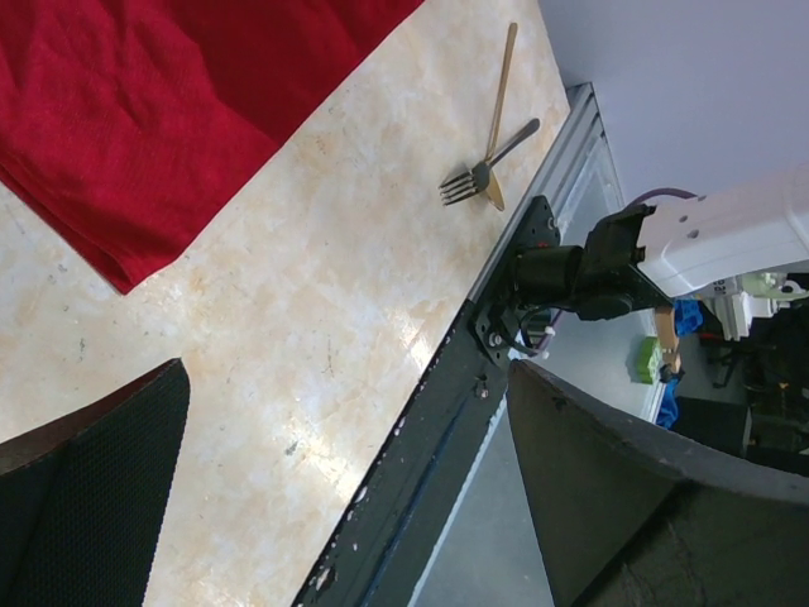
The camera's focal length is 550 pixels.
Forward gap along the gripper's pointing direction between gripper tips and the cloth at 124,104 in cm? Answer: 17.6
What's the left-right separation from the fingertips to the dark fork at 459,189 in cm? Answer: right: 10.0
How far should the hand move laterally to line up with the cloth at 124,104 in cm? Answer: left: 11.5
